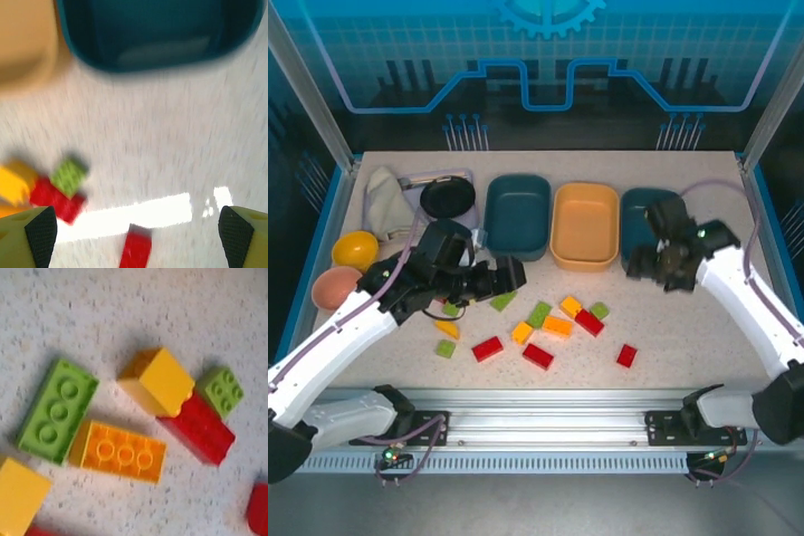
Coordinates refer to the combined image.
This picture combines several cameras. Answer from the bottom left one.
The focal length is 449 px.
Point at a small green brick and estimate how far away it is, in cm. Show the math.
Position in the image: (220, 389)
Endpoints: (206, 372), (236, 404)
Size in pixels = sqrt((236 - 206)^2 + (404 - 372)^2) = 44 px
Physical size ≈ 3.6 cm
Depth = focal length * physical size / size in pixels = 449 * 3.6 / 44 = 36.7 cm
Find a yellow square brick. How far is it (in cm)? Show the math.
Position in the image: (158, 376)
Endpoints: (133, 358), (181, 404)
Size in pixels = sqrt((181 - 133)^2 + (404 - 358)^2) = 66 px
Physical size ≈ 4.9 cm
Depth = focal length * physical size / size in pixels = 449 * 4.9 / 66 = 33.3 cm
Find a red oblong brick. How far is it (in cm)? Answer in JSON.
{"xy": [199, 432], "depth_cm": 34.6}
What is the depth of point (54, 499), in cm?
29.9
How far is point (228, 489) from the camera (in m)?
0.396
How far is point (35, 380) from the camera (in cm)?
28.8
